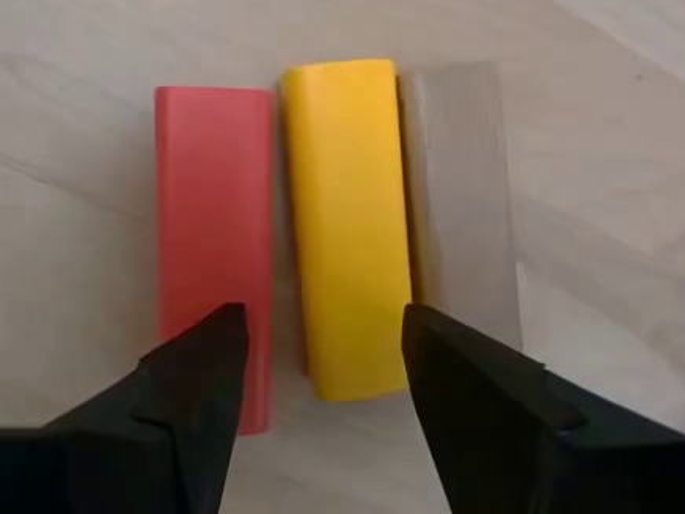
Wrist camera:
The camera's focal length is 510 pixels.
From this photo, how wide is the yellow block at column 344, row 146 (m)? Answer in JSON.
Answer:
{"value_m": 0.024}
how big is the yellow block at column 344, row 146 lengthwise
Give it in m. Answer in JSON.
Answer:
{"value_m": 0.073}
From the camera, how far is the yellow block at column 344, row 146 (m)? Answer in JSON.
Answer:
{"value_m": 0.107}
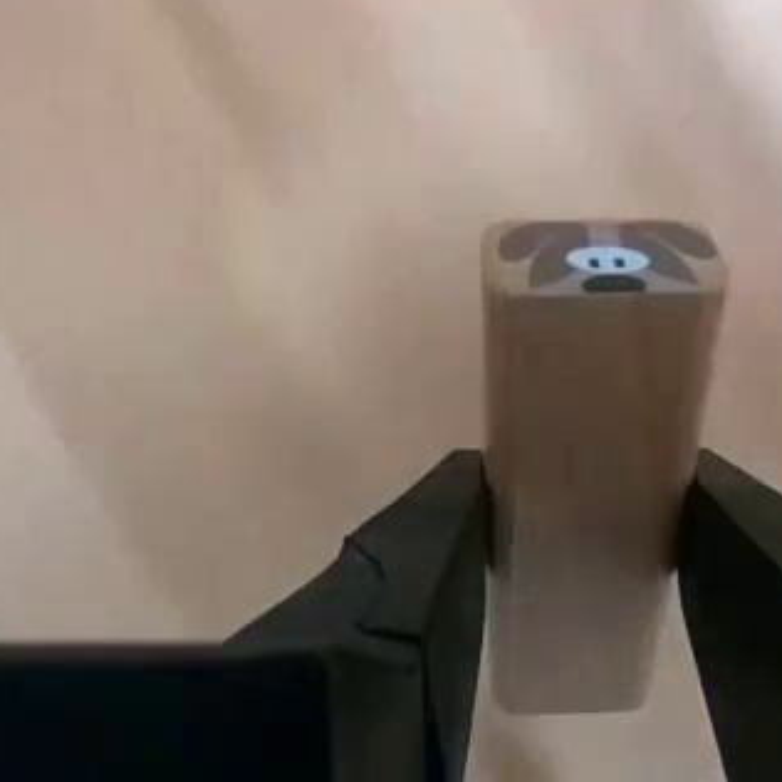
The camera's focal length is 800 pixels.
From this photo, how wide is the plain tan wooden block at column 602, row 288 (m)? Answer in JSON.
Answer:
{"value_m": 0.022}
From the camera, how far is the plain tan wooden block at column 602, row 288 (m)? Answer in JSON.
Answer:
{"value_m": 0.076}
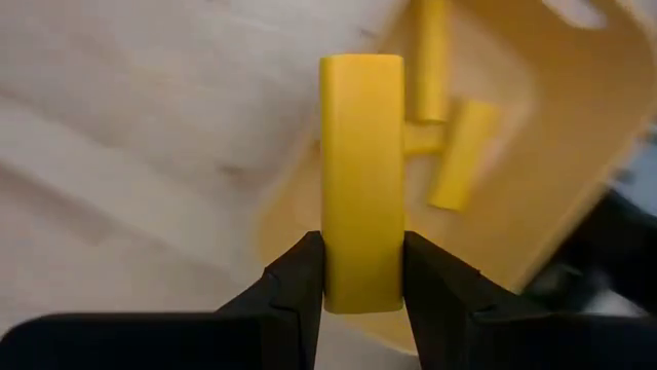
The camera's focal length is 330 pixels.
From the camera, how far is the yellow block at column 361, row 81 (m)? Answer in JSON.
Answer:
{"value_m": 0.097}
